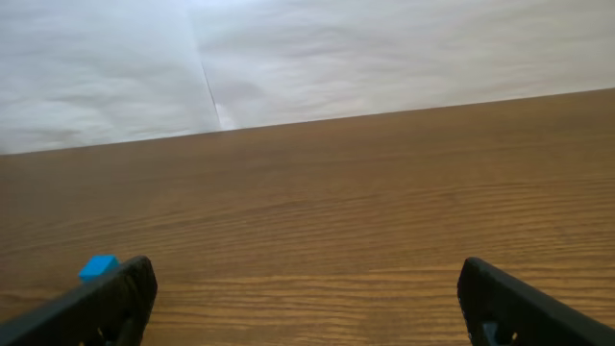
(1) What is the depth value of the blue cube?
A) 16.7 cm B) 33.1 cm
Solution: B
